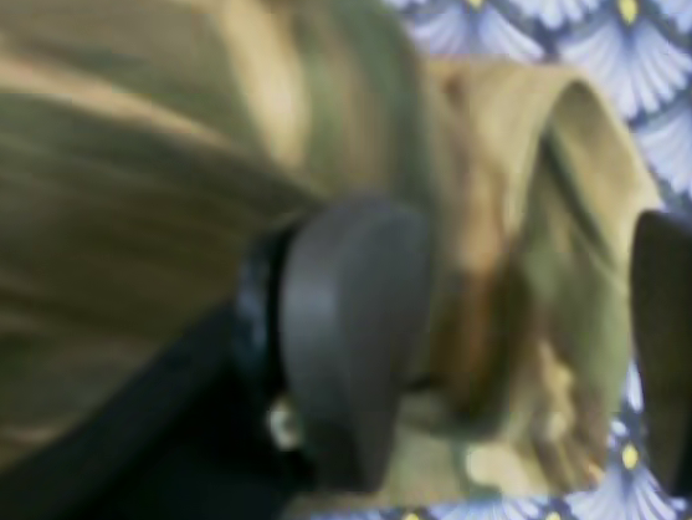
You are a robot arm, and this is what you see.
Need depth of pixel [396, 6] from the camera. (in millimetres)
168
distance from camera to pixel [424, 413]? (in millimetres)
165
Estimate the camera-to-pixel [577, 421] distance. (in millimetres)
169
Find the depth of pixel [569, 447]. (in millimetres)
168
